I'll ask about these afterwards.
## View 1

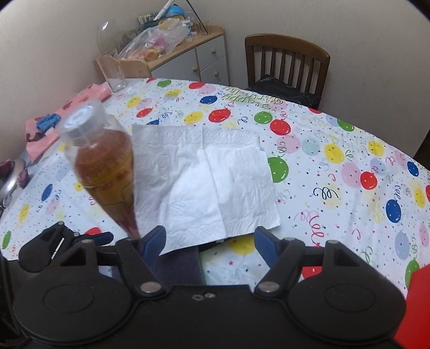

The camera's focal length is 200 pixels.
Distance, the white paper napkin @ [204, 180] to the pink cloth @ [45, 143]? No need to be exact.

565 millimeters

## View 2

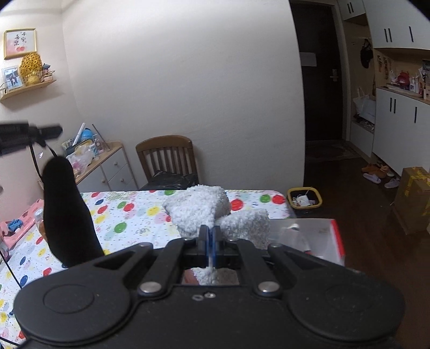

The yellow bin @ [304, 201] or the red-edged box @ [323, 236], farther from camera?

the yellow bin

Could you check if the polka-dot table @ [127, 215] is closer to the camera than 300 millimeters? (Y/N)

N

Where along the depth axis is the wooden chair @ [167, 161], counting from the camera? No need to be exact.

1381 millimeters

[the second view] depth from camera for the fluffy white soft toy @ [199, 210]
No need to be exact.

153 millimeters

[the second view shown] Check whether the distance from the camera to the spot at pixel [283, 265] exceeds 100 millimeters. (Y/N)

N

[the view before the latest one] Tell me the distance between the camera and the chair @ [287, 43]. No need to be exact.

732 millimeters

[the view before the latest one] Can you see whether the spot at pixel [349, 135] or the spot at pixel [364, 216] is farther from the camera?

the spot at pixel [349, 135]

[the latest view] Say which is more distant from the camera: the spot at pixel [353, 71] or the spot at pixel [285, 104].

the spot at pixel [353, 71]

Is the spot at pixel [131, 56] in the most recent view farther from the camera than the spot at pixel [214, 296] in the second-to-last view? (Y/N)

Y

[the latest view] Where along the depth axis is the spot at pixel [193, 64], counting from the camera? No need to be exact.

1038 millimeters

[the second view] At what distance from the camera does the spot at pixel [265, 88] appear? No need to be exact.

1056 millimeters

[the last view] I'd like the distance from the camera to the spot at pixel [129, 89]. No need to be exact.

1153 millimeters

